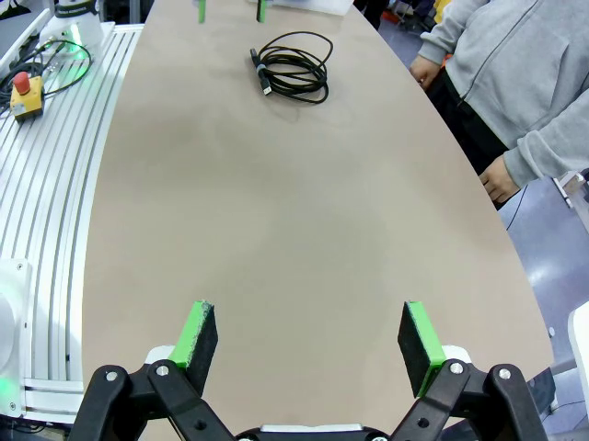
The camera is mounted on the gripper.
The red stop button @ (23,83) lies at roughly 47.9 centimeters from the camera.
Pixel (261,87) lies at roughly 49.8 centimeters from the camera.
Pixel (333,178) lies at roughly 43.9 centimeters from the camera.
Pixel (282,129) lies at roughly 47.0 centimeters from the camera.
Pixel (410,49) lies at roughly 268.3 centimeters from the camera.
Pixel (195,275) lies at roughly 32.3 centimeters from the camera.
